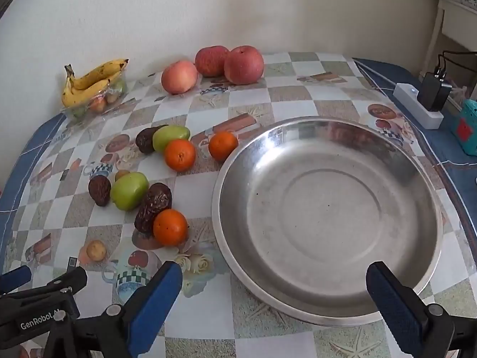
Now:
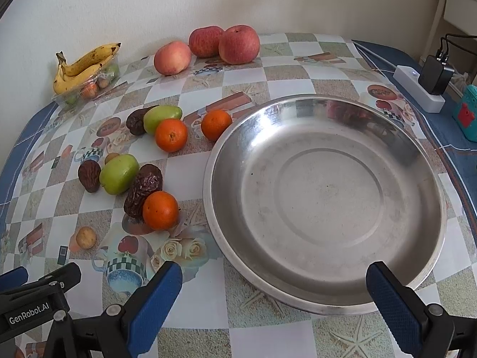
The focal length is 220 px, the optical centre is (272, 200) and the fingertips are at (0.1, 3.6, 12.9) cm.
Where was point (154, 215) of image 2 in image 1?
[164, 232]
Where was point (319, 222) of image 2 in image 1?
[320, 239]
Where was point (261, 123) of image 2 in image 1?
[266, 145]
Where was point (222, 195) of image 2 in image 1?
[229, 214]
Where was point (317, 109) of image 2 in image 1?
[318, 131]
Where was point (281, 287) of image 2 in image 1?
[284, 300]
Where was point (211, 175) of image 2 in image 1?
[219, 195]
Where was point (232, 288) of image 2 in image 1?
[238, 302]
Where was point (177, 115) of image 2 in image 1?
[185, 136]
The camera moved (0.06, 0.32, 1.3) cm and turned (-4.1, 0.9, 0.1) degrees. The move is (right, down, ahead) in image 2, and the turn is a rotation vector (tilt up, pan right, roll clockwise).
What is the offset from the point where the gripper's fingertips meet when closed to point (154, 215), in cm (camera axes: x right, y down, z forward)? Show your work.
In image 1: (164, 232)
Lens distortion: too large to triangulate
Estimated depth ≈ 17.5 cm
Right of the camera ≈ -10.5 cm
Down from the camera ≈ 1.3 cm
Offset = (right, down, depth) - fingertips = (-10.5, 1.3, 17.5) - (0.1, 3.6, 12.9) = (-10.6, -2.3, 4.6) cm
Would closing now pinch that exact spot? no
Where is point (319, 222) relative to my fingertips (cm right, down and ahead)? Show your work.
In image 1: (320, 239)
Lens distortion: small
Corrected for the turn = (320, 239) rotated by (4.1, -0.9, -0.1) degrees = (316, 223)
Parallax in x = 316 - 319 = -3 px, too small to triangulate
Estimated depth ≈ 20.1 cm
Right of the camera = (x - centre x) × depth / focal length = (319 - 272) × 20.1 / 220 = 4.3 cm
Down from the camera = (y - centre y) × depth / focal length = (222 - 200) × 20.1 / 220 = 2.0 cm
Offset = (right, down, depth) - fingertips = (4.3, 2.0, 20.1) - (0.1, 3.6, 12.9) = (4.2, -1.6, 7.2) cm
Would closing now pinch that exact spot? no
